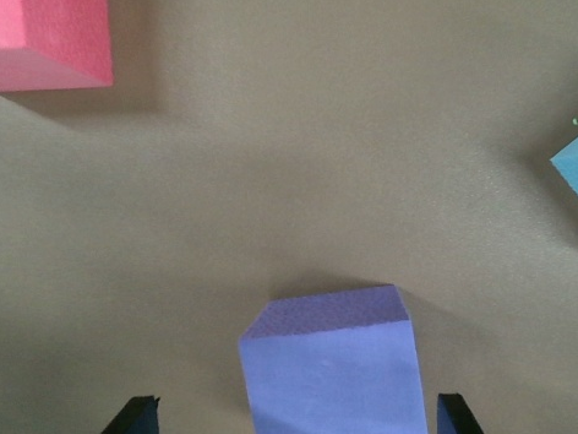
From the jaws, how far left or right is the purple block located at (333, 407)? 1.2 centimeters right
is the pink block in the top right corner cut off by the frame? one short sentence The pink block is cut off by the frame, but it's in the top left corner.
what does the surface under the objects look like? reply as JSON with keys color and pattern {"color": "grey-beige", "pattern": "plain"}
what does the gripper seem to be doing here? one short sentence It looks to be lining up to grasp a purple block.
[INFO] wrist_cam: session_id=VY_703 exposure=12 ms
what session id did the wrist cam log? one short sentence The logged session id is VY_703.
